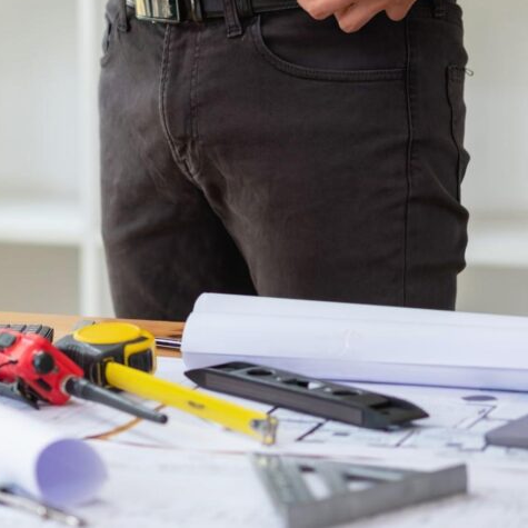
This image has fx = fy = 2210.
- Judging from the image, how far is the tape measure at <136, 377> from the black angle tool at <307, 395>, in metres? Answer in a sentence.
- The distance of the tape measure at <136, 377> from the black angle tool at <307, 395> is about 0.14 metres.
